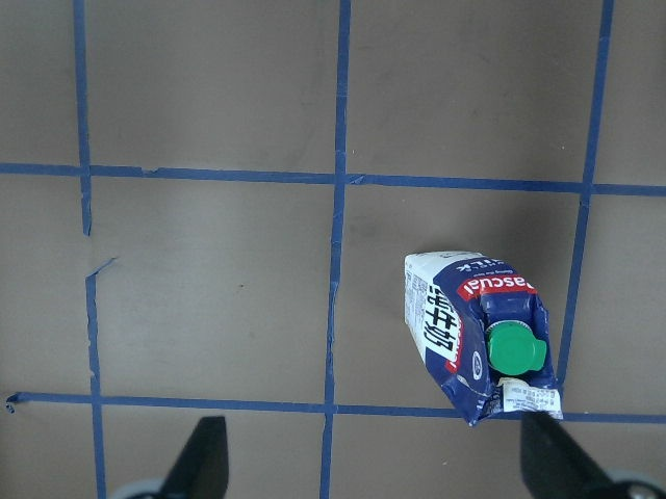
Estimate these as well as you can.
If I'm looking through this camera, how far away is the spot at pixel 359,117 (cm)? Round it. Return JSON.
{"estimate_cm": 45}
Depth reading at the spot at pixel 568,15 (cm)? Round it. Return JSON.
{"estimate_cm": 43}
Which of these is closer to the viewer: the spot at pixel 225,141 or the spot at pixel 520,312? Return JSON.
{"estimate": "spot at pixel 520,312"}
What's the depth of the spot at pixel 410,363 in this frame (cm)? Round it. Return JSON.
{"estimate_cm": 50}
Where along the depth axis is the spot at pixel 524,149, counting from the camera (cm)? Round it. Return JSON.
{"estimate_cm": 46}
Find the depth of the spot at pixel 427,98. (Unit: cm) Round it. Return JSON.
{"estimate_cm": 45}
